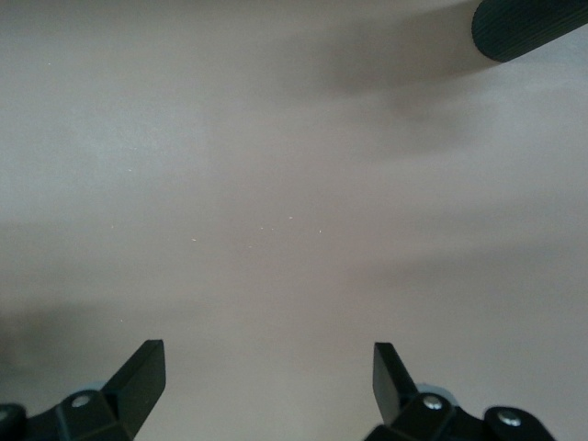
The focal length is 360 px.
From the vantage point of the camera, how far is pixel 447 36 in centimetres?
50.9

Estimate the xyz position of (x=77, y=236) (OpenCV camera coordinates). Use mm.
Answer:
(-352, 24, 567)

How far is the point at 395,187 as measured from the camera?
1.786 ft

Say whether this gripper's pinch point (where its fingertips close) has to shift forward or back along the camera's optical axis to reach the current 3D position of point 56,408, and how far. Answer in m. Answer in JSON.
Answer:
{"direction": "back", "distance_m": 0.061}

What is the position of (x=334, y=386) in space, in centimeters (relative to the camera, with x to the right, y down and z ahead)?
(6.5, 27.9, 60.0)

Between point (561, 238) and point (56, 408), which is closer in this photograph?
point (56, 408)

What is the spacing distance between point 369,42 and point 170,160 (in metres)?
0.344

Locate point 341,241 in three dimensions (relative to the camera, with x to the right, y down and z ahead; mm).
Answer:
(70, 30, 559)

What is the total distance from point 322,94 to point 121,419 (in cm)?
49.1

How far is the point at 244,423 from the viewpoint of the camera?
0.615 meters

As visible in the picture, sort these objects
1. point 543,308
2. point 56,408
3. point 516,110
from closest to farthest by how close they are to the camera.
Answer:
point 56,408 → point 516,110 → point 543,308

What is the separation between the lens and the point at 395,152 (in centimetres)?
53.6

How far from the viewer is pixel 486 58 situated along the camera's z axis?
1.683ft

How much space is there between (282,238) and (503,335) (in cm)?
39.5

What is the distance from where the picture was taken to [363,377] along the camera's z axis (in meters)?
0.596

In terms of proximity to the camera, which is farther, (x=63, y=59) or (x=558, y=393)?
(x=558, y=393)

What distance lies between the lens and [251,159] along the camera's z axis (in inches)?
21.35

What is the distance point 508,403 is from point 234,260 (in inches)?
20.48

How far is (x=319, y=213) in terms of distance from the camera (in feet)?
1.815

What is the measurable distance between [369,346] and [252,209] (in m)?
0.298

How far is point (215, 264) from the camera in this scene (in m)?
0.570

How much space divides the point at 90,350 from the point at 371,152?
1.866ft

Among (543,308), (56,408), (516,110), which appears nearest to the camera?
(56,408)

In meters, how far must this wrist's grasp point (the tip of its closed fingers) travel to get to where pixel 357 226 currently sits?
0.409

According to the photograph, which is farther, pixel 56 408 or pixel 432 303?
pixel 432 303

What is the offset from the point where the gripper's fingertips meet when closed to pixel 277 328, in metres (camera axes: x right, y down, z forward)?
(-0.020, 0.116, 0.421)

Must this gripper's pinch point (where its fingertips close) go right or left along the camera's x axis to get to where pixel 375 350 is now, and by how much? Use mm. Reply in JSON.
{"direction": "right", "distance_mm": 48}
